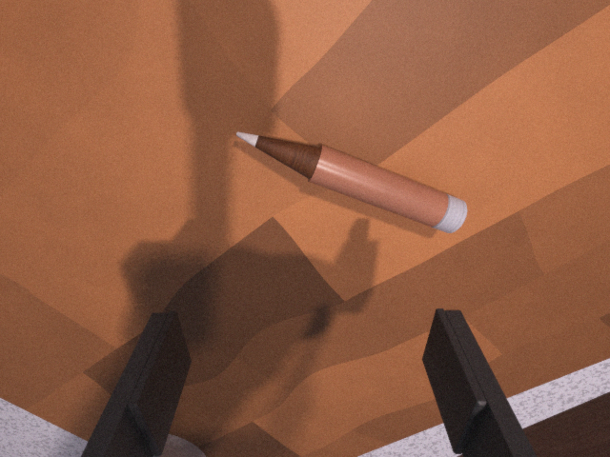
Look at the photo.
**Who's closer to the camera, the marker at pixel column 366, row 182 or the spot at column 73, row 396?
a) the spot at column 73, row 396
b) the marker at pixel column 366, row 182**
b) the marker at pixel column 366, row 182

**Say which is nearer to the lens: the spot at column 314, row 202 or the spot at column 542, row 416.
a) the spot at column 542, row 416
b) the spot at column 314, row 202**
b) the spot at column 314, row 202

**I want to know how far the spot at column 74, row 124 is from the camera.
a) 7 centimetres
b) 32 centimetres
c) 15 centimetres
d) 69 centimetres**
c) 15 centimetres

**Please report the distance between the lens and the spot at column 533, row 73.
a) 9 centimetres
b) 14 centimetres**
b) 14 centimetres

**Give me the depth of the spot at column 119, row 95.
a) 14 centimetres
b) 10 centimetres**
a) 14 centimetres

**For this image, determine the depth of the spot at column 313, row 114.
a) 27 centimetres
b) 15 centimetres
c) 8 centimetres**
b) 15 centimetres

